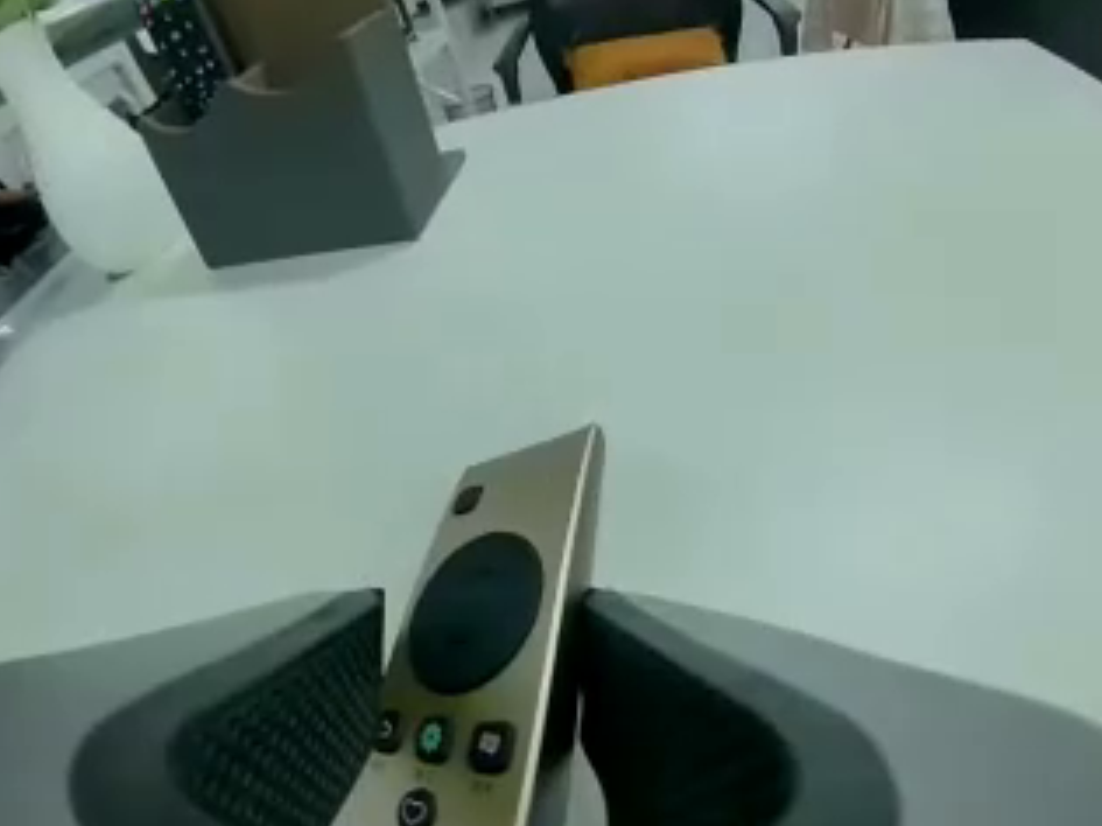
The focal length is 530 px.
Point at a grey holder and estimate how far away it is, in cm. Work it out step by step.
Position in the image: (330, 162)
Edges: (271, 81), (349, 246)
Apparent size = sqrt((349 - 271)^2 + (246 - 81)^2) = 183 px
Physical size: about 9.2 cm
Distance from the camera = focal length * physical size / apparent size = 530 * 9.2 / 183 = 26.6 cm
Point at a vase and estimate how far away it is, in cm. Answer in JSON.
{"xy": [96, 176], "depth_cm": 32.8}
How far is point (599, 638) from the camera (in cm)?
9.3
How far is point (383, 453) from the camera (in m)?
0.172
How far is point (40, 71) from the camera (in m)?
0.289
